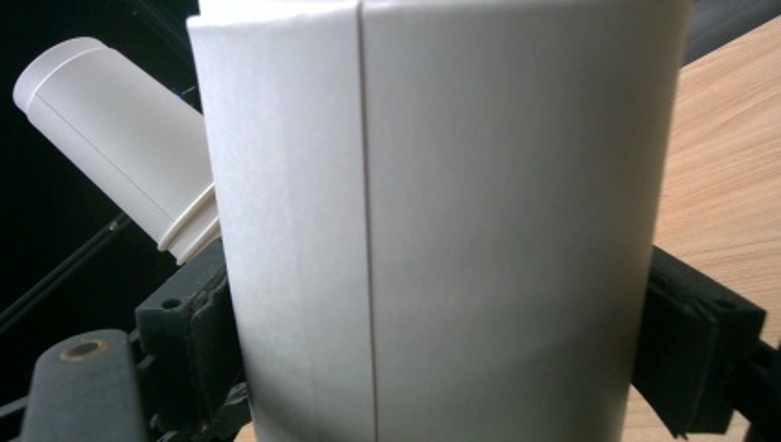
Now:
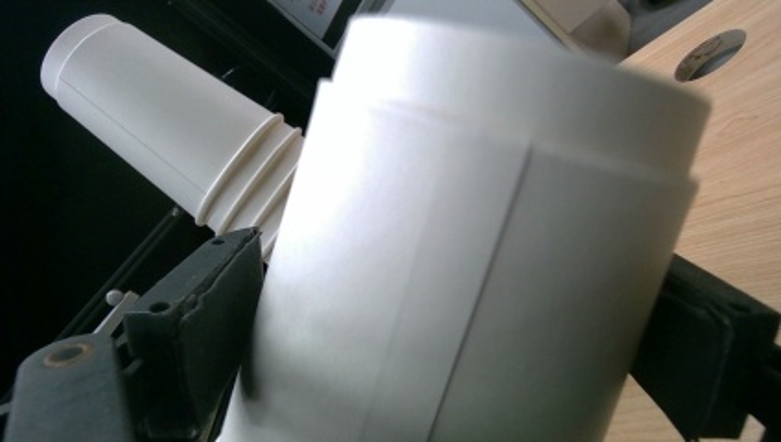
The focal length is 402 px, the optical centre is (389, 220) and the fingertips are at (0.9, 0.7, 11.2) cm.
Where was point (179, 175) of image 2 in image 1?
[151, 203]
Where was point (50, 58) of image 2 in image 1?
[28, 74]
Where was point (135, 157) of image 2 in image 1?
[107, 181]
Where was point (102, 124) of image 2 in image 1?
[74, 143]
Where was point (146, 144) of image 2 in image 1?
[118, 168]
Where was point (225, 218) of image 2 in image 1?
[191, 246]
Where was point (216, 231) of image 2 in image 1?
[179, 257]
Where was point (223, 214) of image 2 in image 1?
[189, 243]
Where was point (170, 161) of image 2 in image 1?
[141, 187]
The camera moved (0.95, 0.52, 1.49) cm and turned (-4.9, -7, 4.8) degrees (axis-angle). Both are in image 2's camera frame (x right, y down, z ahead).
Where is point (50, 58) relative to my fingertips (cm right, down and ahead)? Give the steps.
Match in image 1: (28, 74)
Lens distortion: small
With the camera's turn undone = (28, 74) rotated by (4.9, 7, -4.8) degrees = (88, 77)
Disparity in x = 88 - 50 = 38 px
Pixels from centre = 88 - 389 = -301 px
Depth = (focal length × move right - pixels from centre × move ahead) / disparity = (402 × 0.95 - (-301) × 1.49) / 38 = (381.9 - (-448.49)) / 38 = 830.39 / 38 = 21.9 cm
Right of the camera ≈ -18.7 cm
Down from the camera ≈ -8.9 cm
Offset = (right, down, depth) - fingertips = (-18.7, -8.9, 21.9) - (0.9, 0.7, 11.2) = (-19.6, -9.6, 10.7) cm
Between the fingers? no
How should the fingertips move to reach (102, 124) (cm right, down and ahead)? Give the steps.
Match in image 1: (74, 143)
Lens distortion: small
With the camera's turn undone = (74, 143) rotated by (4.9, 7, -4.8) degrees = (136, 138)
Disparity in x = 136 - 102 = 34 px
Pixels from centre = 136 - 389 = -253 px
Depth = (focal length × move right - pixels from centre × move ahead) / disparity = (402 × 0.95 - (-253) × 1.49) / 34 = (381.9 - (-376.97)) / 34 = 758.87 / 34 = 22.3 cm
Right of the camera ≈ -16.1 cm
Down from the camera ≈ -5.4 cm
Offset = (right, down, depth) - fingertips = (-16.1, -5.4, 22.3) - (0.9, 0.7, 11.2) = (-17.0, -6.1, 11.1) cm
Between the fingers? no
